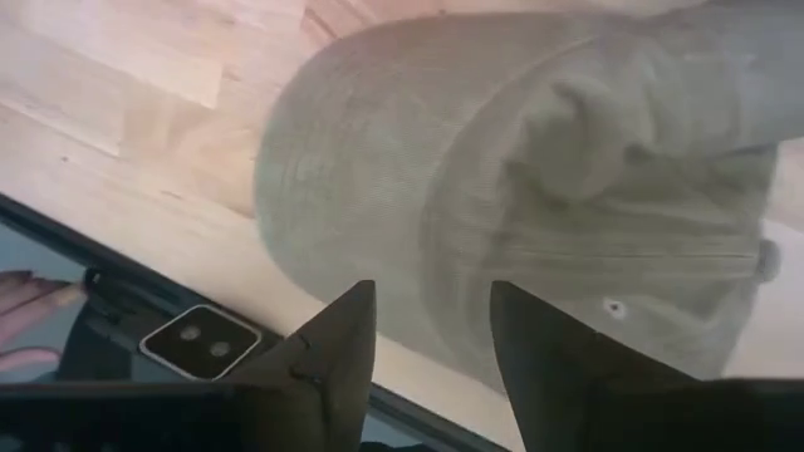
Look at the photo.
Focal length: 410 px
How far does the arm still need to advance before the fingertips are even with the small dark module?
Still 73 millimeters.
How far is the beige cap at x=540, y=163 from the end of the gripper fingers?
That's about 50 millimeters.
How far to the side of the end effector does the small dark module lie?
Estimate: 109 millimeters to the left.
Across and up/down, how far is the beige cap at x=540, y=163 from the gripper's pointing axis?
Move 31 millimeters to the right and 32 millimeters up.
